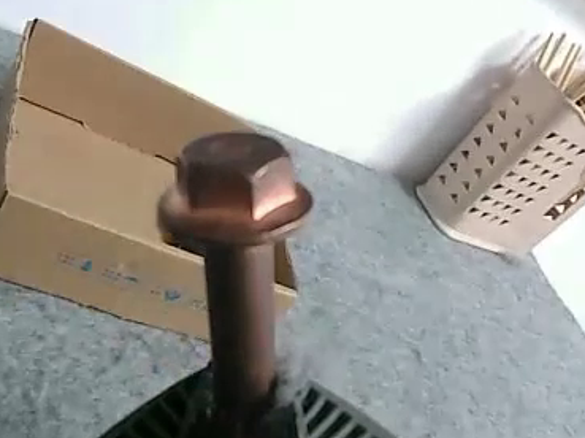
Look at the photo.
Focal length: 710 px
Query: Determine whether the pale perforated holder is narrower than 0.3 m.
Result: yes
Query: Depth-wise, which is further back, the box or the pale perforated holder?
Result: the pale perforated holder
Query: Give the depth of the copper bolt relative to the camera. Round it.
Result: 0.10 m
